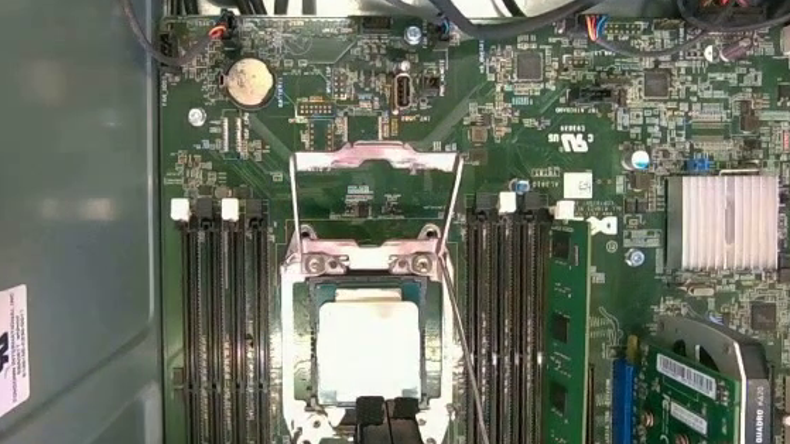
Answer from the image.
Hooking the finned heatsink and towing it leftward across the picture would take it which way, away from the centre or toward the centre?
toward the centre
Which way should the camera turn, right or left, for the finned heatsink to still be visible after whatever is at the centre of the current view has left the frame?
right
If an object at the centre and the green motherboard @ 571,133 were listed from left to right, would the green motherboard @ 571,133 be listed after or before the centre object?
after
